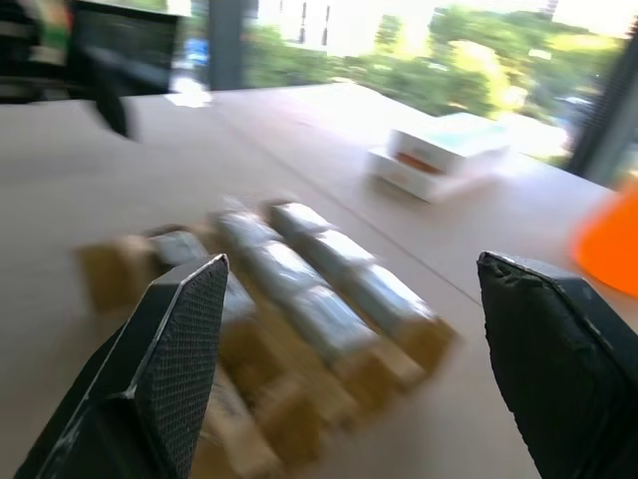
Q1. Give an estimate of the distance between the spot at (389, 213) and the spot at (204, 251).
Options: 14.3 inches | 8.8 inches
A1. 8.8 inches

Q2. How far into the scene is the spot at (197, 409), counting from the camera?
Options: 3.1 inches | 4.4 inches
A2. 3.1 inches

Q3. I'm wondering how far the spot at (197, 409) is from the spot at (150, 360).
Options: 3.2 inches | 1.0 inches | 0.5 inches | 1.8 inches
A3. 1.0 inches

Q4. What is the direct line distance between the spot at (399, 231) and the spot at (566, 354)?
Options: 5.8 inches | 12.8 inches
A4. 12.8 inches

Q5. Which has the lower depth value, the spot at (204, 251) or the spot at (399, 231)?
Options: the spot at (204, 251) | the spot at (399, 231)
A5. the spot at (204, 251)

